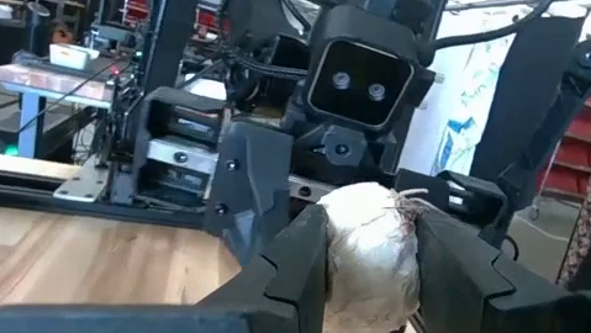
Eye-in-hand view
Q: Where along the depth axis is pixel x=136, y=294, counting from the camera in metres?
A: Somewhere near 0.416m.
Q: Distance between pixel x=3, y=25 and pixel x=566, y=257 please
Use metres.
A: Best guess: 5.269m.
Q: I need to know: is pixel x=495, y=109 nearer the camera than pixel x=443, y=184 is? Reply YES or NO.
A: NO
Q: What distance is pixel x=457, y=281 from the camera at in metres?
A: Estimated at 0.068m.
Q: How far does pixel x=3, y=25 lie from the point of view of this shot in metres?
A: I'd say 4.290m.
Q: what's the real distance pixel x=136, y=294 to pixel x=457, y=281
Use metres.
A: approx 0.409m
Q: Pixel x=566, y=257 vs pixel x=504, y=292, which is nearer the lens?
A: I'd say pixel x=504, y=292.
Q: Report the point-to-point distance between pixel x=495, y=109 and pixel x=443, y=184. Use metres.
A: 2.465m
